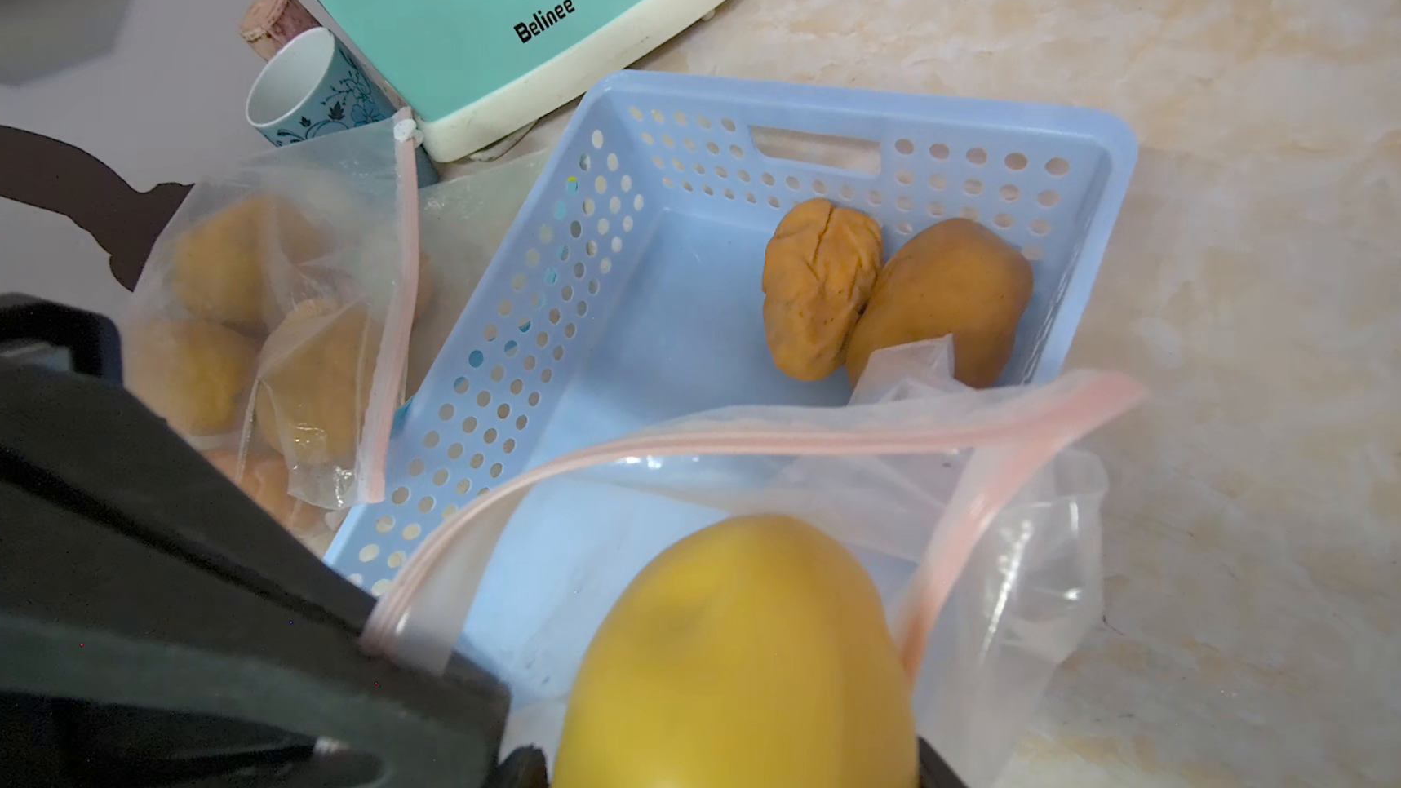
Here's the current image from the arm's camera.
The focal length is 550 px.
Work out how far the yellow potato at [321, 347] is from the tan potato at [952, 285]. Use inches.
about 12.0 inches
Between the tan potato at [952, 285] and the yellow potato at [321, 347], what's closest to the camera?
the tan potato
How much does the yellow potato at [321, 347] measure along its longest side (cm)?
about 8.8 centimetres
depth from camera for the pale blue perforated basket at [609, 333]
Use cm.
about 34.1 centimetres
